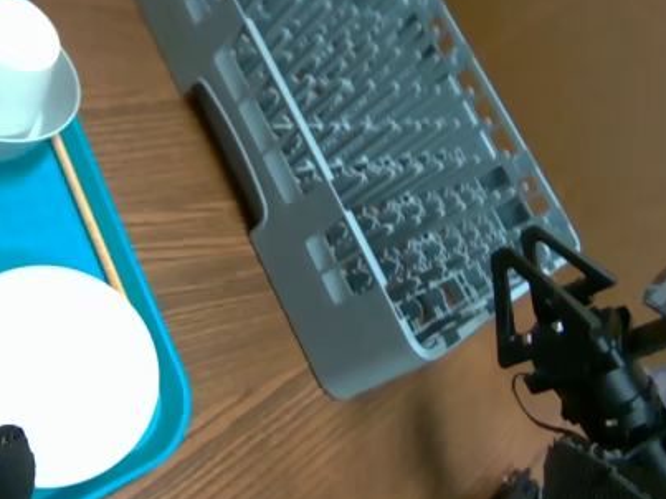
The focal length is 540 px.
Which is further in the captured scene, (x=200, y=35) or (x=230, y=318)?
(x=200, y=35)

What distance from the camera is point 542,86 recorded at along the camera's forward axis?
91.8 cm

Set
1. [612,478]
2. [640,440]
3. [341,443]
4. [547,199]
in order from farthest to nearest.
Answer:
[547,199], [341,443], [640,440], [612,478]

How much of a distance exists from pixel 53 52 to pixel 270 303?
25.5cm

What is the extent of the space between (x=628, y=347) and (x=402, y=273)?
0.800 ft

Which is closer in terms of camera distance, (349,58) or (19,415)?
(19,415)

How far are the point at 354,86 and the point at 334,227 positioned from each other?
0.897 ft

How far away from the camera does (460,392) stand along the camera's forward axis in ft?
2.011

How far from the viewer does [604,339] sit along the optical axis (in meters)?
0.348

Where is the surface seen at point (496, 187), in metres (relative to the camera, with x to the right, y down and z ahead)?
(0.215, -0.082, 0.734)

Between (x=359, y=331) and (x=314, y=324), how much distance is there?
1.72 inches

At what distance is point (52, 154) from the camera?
0.375m

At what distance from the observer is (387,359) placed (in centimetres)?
43.1

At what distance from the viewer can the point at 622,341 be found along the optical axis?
38.8 centimetres

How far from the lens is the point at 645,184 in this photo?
33.80 inches

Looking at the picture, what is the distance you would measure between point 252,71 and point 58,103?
171mm

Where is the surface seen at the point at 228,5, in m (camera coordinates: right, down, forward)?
(-0.090, -0.208, 0.458)

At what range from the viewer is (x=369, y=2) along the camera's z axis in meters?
0.736

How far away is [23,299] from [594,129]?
0.862 metres

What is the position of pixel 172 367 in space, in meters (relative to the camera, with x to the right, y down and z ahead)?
(-0.110, 0.081, 0.360)

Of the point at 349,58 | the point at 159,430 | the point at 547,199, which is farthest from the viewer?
the point at 547,199

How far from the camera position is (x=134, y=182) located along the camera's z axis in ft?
1.385

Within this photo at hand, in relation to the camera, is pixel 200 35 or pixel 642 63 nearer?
pixel 200 35
